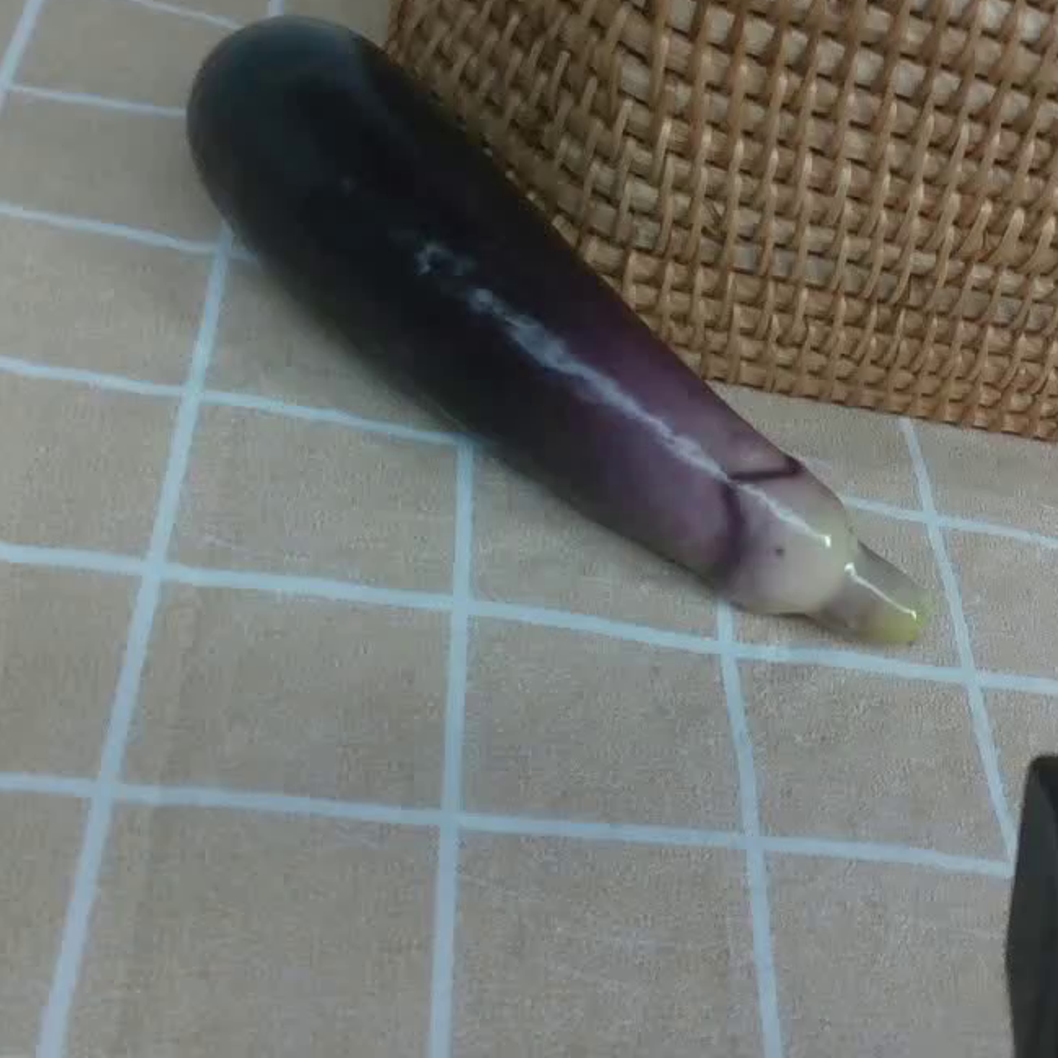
> What does the eggplant measure across (cm)? Format: JSON
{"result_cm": 3.7}
> How much length does the eggplant have (cm)? Format: JSON
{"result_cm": 15.0}
